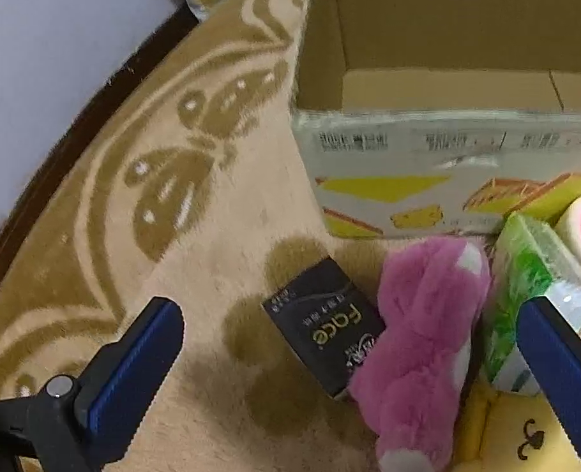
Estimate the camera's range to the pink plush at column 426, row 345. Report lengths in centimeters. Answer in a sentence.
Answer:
That's 14.1 cm.
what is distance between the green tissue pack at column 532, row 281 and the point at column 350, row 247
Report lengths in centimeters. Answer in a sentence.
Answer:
The distance is about 11.9 cm.
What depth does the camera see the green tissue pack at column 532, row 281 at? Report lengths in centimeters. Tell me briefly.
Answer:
Approximately 12.8 cm.
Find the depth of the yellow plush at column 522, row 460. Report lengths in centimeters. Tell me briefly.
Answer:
About 12.4 cm from the camera.
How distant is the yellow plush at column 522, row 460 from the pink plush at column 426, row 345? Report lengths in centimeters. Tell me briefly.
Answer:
Just about 7.0 cm.
